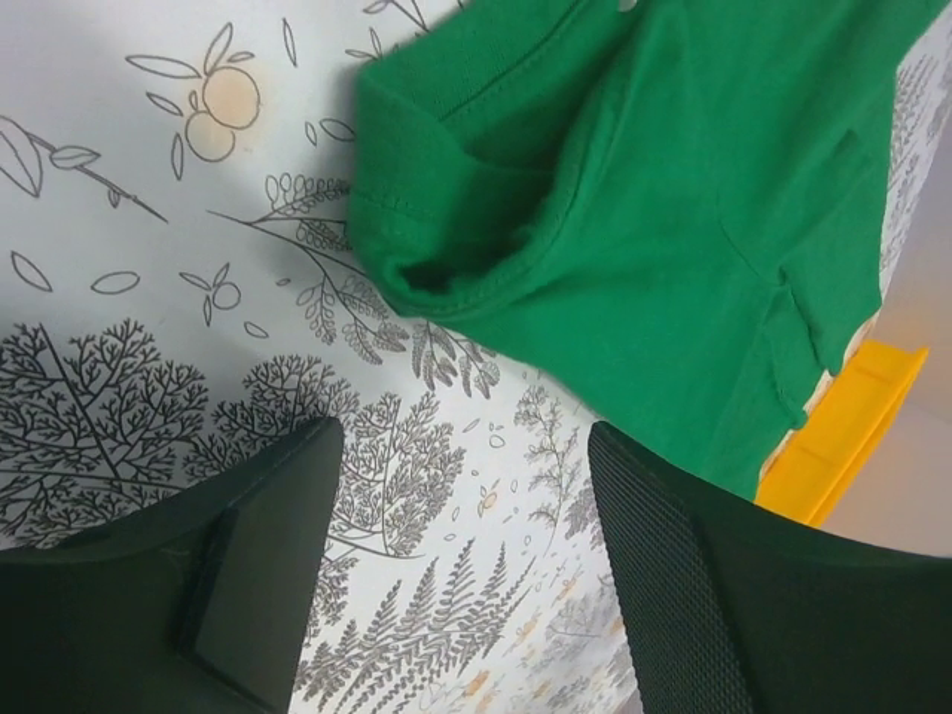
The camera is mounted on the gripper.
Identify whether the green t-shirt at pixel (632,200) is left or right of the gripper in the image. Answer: Right.
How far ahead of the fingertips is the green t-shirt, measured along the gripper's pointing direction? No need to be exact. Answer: About 7 centimetres.
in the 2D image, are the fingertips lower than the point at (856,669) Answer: No.
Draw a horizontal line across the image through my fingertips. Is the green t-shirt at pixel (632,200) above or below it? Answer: Above.
